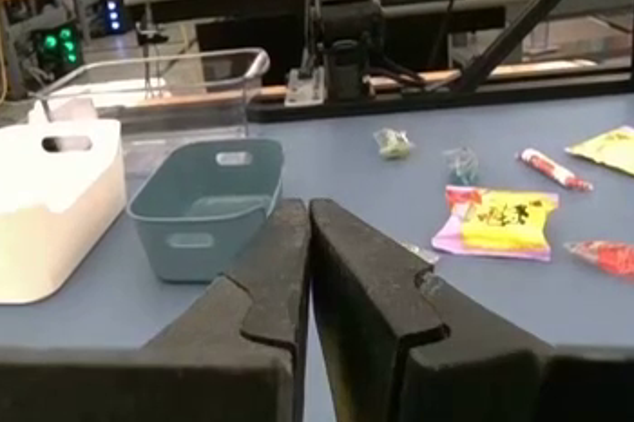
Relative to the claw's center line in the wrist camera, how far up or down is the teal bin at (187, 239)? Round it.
Down by 0.15 m.
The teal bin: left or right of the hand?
Left.
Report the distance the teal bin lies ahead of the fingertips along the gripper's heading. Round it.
About 0.26 m.
